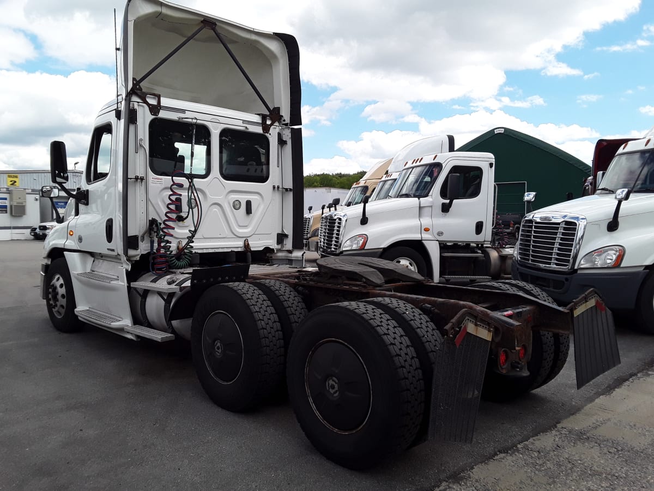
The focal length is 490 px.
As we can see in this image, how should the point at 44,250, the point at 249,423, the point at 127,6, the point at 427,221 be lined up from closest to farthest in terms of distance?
1. the point at 249,423
2. the point at 127,6
3. the point at 44,250
4. the point at 427,221

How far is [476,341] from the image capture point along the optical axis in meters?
2.82

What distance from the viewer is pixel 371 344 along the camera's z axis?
2.88 m

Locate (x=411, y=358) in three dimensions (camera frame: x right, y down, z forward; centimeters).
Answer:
(49, 65, 286)

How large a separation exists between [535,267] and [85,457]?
609 centimetres

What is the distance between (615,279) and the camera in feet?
20.7

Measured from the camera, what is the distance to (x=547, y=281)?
6887 millimetres

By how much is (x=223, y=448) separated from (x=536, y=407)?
255cm

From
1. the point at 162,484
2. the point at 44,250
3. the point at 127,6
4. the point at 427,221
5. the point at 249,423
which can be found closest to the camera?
the point at 162,484

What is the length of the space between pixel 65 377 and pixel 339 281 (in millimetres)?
3068

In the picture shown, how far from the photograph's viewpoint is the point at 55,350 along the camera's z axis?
5.95m

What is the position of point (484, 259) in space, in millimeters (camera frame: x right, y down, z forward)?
(2988, 264, 9375)

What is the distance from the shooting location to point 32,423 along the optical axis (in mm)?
3881

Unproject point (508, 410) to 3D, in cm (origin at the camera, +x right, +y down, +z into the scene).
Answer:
(149, 135, 404)

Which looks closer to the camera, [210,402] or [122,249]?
[210,402]

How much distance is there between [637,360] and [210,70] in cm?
614

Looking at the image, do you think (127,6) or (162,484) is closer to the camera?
(162,484)

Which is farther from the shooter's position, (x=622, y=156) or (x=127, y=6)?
(x=622, y=156)

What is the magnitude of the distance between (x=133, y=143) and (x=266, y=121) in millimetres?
1645

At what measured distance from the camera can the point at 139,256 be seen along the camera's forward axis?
5.23m

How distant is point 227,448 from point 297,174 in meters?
3.67

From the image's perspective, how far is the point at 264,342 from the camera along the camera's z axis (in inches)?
147

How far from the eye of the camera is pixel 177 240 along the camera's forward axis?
5.36m
